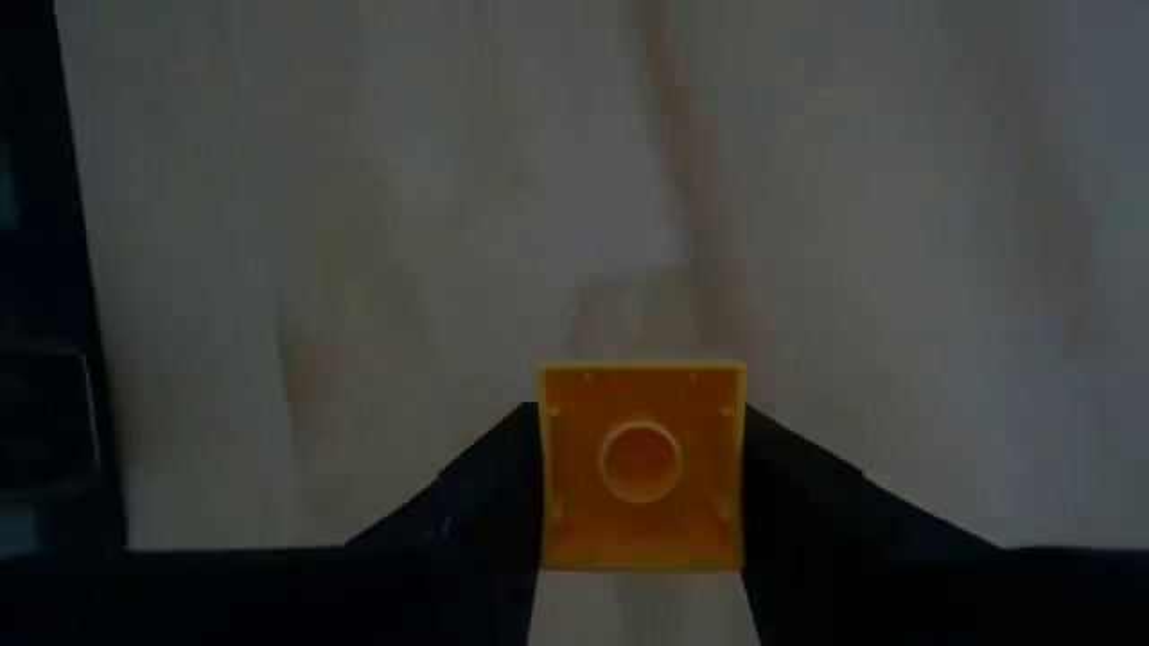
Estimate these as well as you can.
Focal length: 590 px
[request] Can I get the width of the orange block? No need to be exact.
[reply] approx. 3 cm
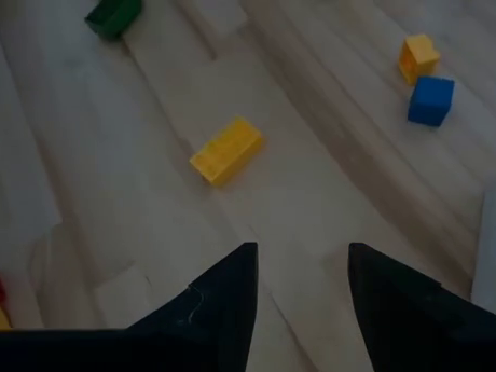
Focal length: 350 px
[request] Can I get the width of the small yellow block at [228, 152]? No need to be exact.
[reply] approx. 4 cm
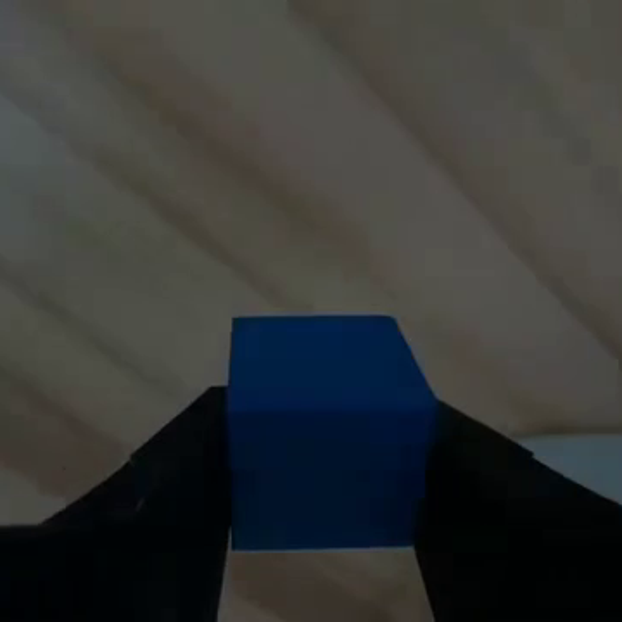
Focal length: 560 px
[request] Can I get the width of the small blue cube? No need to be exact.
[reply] approx. 3 cm
